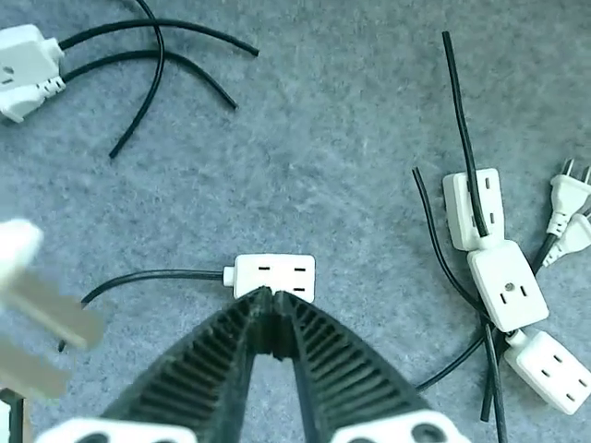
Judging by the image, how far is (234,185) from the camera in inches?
10.79

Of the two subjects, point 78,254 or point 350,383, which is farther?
point 78,254

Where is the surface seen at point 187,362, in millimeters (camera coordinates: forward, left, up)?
(92, 26, -31)

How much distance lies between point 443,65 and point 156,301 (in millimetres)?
248

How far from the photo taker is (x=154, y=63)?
0.28m

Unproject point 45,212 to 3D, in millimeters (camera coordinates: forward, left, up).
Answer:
(266, 166, 6)

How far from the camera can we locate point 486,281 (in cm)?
25.2

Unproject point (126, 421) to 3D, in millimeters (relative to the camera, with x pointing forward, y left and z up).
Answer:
(76, 33, -36)

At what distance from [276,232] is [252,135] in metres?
0.07

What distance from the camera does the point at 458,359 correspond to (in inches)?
10.78

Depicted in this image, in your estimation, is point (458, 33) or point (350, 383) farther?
point (458, 33)

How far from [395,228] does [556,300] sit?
0.393ft

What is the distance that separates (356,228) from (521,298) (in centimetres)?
10.7

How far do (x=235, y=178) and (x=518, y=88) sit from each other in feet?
0.67

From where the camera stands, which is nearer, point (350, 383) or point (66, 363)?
point (350, 383)

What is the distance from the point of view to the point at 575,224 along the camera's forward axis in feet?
0.92

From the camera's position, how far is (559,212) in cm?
27.9

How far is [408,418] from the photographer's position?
0.08m

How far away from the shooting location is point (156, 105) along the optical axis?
0.898 feet

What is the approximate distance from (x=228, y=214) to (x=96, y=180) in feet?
0.28

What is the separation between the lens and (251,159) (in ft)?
0.91
